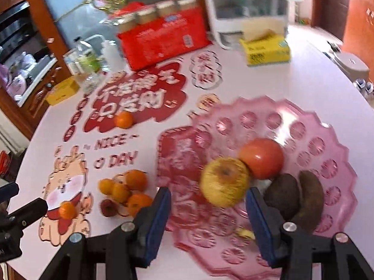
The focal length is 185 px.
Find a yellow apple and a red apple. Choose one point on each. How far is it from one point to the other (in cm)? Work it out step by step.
Yellow apple: pixel (225, 181), depth ~ 23.2 cm
Red apple: pixel (263, 157), depth ~ 24.7 cm
Difference in the image plane ~ 6.1 cm
Depth difference = 24.7 - 23.2 = 1.5 cm
Straight-line distance = sqrt(difference in the image plane**2 + depth difference**2) = sqrt(6.1**2 + 1.5**2) = 6.3 cm
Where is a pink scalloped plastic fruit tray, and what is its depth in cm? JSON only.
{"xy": [322, 146], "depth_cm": 25.2}
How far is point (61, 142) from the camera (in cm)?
44.4
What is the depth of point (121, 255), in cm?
5.7
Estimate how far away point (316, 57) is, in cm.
47.3
